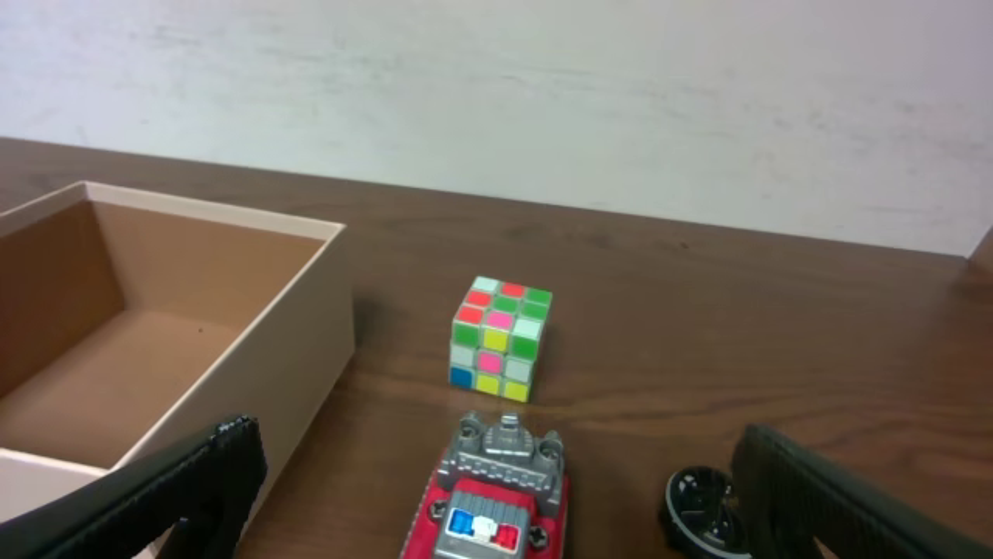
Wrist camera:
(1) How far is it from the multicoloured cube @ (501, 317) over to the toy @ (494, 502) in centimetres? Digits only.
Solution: 14.8
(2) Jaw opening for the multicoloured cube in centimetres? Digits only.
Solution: 5.5
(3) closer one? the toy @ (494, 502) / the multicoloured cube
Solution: toy
